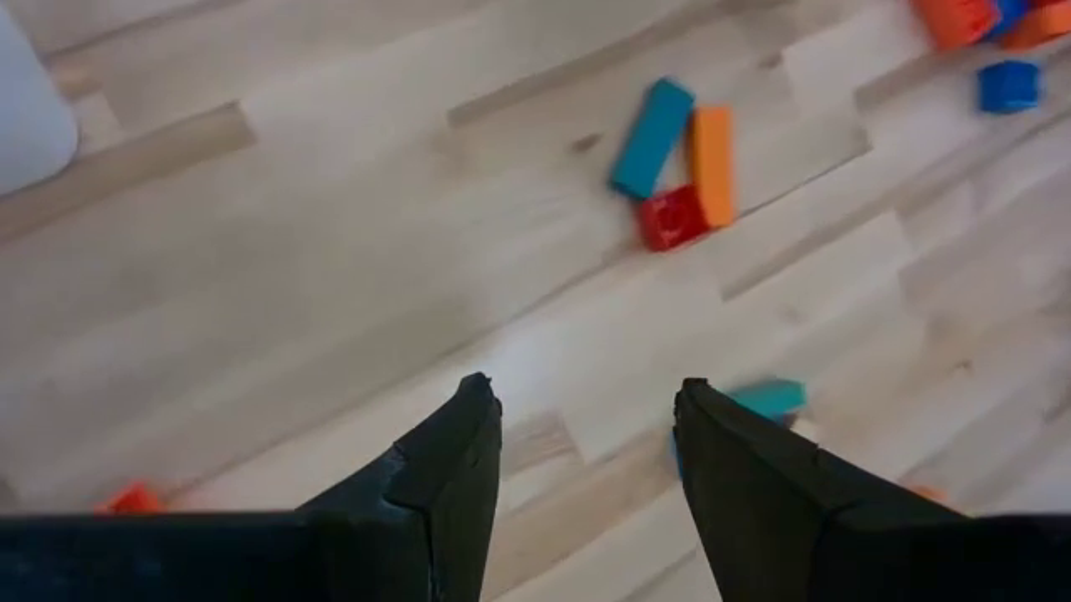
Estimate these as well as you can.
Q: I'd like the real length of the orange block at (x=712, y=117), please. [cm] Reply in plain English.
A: It measures roughly 7.2 cm.
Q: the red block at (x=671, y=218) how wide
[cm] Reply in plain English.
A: Looks like 3.7 cm.
